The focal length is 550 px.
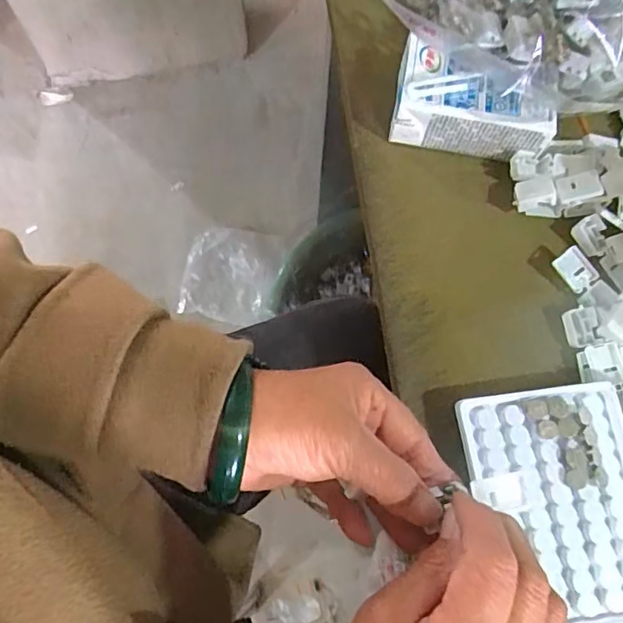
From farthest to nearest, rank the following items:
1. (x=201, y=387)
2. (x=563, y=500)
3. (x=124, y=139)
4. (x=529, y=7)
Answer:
(x=124, y=139) > (x=529, y=7) > (x=563, y=500) > (x=201, y=387)

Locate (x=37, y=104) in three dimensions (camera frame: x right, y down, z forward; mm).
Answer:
(-596, -450, 1188)

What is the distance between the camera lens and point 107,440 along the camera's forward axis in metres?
0.249

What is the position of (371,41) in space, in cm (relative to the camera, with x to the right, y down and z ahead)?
(4.6, -20.6, 41.8)

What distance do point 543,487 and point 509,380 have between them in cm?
6.8

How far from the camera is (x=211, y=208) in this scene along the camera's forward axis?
1.173 metres

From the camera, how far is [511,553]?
21.9 centimetres

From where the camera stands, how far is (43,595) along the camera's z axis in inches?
7.17

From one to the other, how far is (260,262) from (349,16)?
718 millimetres

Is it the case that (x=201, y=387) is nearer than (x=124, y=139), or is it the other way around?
(x=201, y=387)

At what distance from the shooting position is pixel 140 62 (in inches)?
46.23

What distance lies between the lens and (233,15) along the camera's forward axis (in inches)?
43.61

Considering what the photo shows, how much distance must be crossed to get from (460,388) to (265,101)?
1026 millimetres

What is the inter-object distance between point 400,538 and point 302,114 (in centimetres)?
108.0

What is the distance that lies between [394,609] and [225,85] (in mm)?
1187

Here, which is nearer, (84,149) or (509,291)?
(509,291)

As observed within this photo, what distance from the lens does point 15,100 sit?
3.896 ft

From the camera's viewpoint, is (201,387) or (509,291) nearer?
(201,387)

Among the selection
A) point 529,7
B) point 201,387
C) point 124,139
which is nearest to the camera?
point 201,387

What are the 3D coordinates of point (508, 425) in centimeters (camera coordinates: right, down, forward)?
(11.6, 6.7, 32.3)

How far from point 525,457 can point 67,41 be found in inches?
46.19

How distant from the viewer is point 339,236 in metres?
0.955

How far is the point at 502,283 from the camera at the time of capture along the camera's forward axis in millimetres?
370
